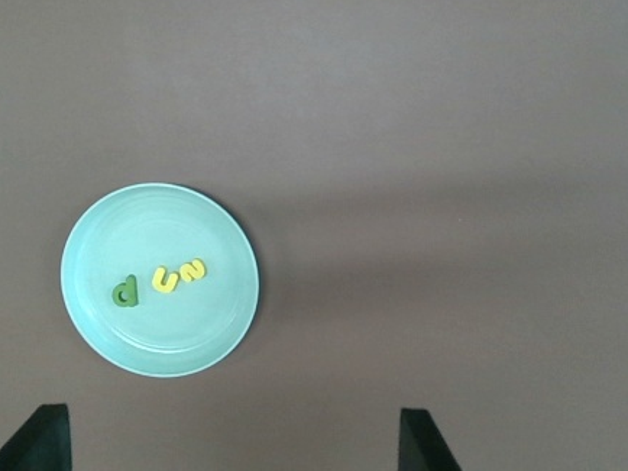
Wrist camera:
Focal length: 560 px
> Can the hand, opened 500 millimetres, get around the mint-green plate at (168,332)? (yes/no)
yes
